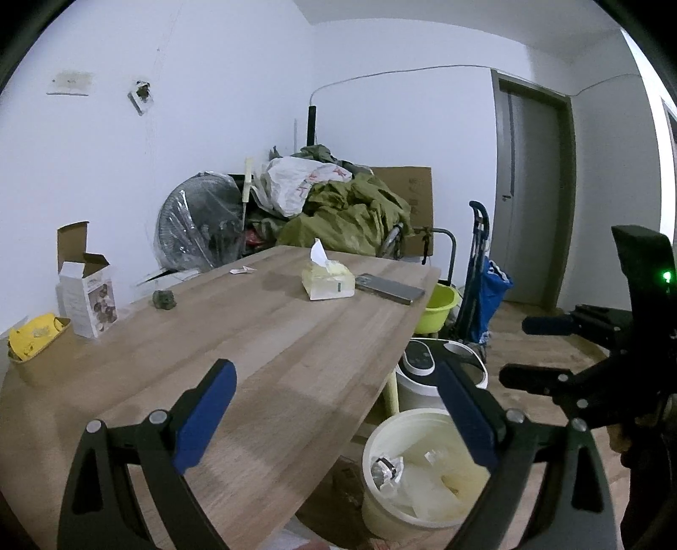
the bin @ column 377, row 504 depth from viewpoint = 251mm
the wooden table @ column 262, row 339 distance to camera = 396mm
camera depth of the surface at column 159, row 137 = 664mm
nearer item, the surface at column 168, row 138 vs the surface at column 279, row 214 = the surface at column 168, row 138
the surface at column 224, row 246 depth (from camera) = 848mm
